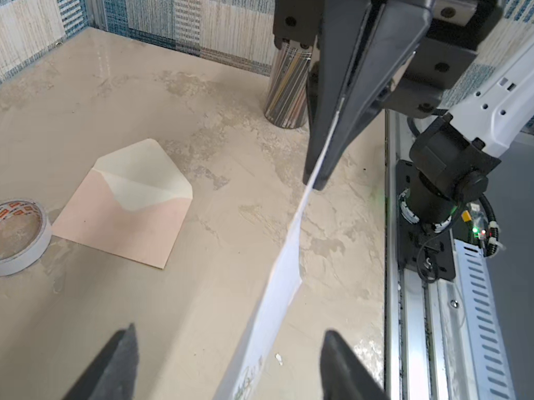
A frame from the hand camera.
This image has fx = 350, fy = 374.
To give the tape roll more sideways clearance from the envelope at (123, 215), which way should the tape roll be slid in the image, left or right?
Left.
Name the side of the envelope where the tape roll isn't, left or right.
Right.
